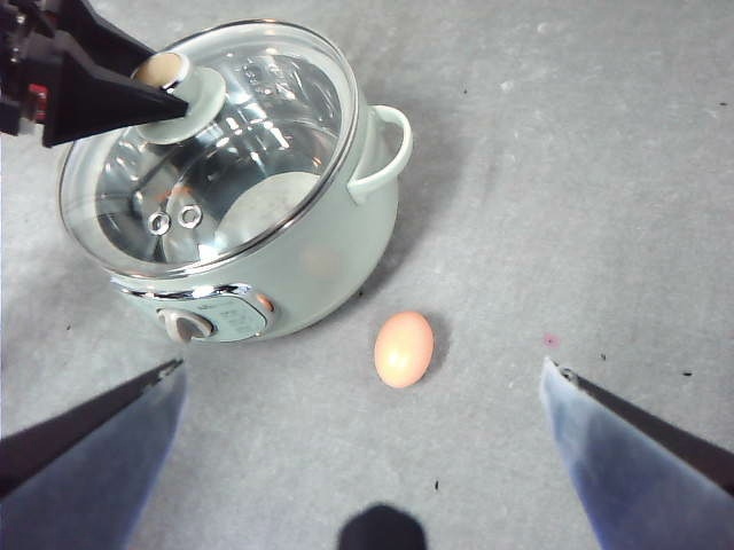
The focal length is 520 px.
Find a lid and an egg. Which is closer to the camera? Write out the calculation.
Lid: at (204, 183), depth ≈ 47.1 cm
Egg: at (404, 346), depth ≈ 37.3 cm
Compare the depths: 37.3 < 47.1
Answer: egg
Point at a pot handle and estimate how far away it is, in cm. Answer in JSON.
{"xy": [360, 188], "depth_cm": 34.8}
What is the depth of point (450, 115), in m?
0.510
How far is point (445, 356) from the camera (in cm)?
39.9
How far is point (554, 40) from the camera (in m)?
0.520
